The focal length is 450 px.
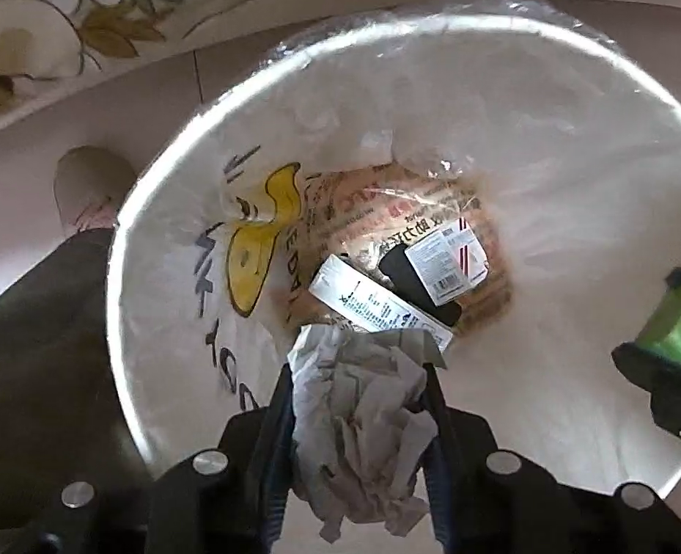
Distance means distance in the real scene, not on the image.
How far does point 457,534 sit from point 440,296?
0.316 meters

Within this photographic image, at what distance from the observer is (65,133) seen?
1.222 feet

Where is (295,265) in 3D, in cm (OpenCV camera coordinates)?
(-3.6, -0.9, 35.7)

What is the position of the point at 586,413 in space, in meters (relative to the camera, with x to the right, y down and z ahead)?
(0.147, 0.083, 0.232)

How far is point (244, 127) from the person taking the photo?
135 mm

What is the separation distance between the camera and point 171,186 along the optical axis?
131 mm

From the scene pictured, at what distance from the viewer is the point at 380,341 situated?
0.118 m

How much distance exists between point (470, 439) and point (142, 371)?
0.115 meters

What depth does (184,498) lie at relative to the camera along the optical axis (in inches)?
2.70

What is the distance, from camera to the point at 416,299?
1.238 feet

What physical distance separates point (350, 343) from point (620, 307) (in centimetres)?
19.6

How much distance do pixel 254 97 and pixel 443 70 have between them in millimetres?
66

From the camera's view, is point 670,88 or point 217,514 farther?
point 670,88

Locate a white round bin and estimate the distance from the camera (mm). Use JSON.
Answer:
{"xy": [614, 89], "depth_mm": 128}

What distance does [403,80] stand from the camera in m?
0.144

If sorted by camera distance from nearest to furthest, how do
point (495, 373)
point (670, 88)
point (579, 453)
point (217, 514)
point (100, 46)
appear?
point (217, 514)
point (100, 46)
point (579, 453)
point (495, 373)
point (670, 88)

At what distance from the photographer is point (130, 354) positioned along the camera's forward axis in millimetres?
140

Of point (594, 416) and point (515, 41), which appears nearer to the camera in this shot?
point (515, 41)
